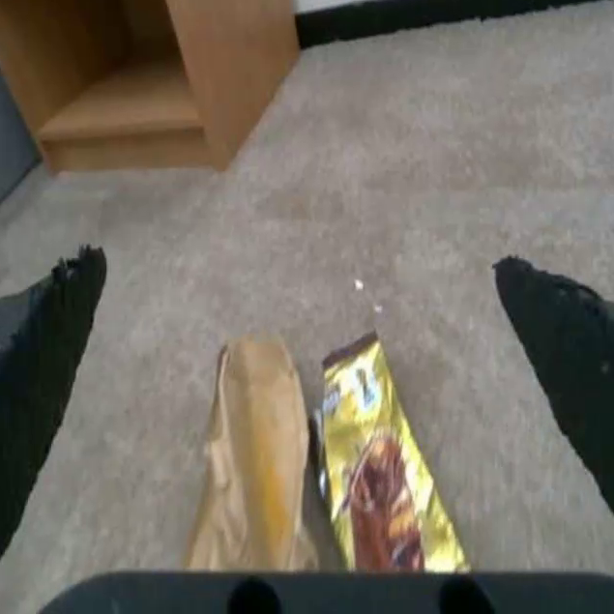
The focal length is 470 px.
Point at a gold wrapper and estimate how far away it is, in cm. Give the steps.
Location: (391, 520)
Opposite edges: (326, 488), (419, 451)
Size in pixels = √((419 − 326)² + (488 − 451)²) = 100 px
Actual size ≈ 6.7 cm
Distance = focal length × actual size / size in pixels = 470 × 6.7 / 100 = 31.5 cm
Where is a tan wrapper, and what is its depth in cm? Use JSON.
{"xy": [248, 528], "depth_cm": 27.9}
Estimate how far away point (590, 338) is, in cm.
8.9
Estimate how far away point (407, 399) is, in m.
0.370
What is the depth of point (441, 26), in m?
0.770
